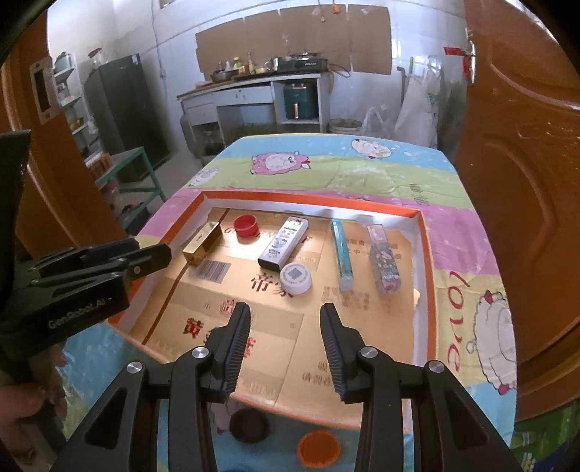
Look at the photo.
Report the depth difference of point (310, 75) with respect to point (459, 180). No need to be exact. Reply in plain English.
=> It's 86 cm deeper.
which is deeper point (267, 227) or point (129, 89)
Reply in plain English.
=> Point (129, 89) is deeper.
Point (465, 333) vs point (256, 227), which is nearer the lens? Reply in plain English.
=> The nearer one is point (465, 333).
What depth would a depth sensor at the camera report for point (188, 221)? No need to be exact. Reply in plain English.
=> Roughly 29 cm from the viewpoint.
